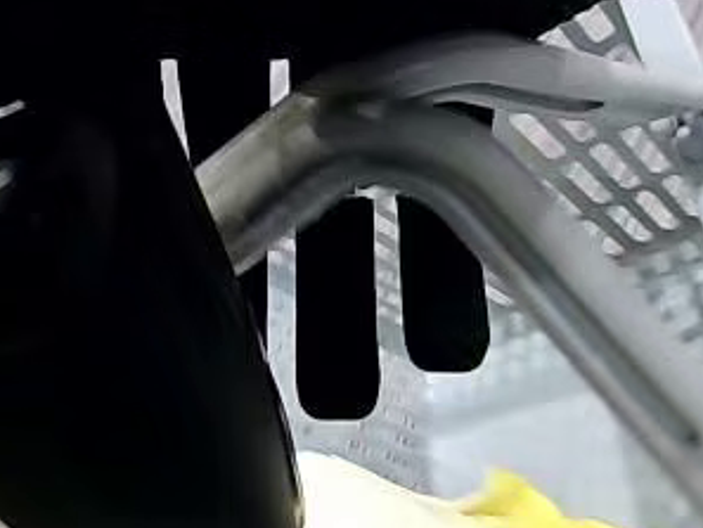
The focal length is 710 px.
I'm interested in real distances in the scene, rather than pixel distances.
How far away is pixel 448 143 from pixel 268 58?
0.91 inches

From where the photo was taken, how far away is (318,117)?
8.2 centimetres

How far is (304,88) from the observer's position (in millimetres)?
83

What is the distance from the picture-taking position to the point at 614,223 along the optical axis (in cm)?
35.2

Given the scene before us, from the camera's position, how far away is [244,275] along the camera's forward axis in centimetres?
9.5

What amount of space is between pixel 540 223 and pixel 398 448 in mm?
333

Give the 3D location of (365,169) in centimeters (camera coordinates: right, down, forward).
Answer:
(0.1, -1.1, 8.4)

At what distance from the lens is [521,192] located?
0.301 ft

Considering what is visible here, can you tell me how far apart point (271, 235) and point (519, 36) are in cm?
3.6

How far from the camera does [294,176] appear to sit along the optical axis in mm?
84

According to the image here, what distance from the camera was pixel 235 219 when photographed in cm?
8.6

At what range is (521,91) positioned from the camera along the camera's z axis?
86 millimetres

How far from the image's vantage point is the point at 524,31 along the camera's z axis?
8.0 centimetres

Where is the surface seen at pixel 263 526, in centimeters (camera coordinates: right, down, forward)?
(-1.0, 3.0, 8.2)

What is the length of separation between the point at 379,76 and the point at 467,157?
0.047 ft

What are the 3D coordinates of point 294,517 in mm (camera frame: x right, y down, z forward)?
(-7, 32, 89)

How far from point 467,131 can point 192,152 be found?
37 mm
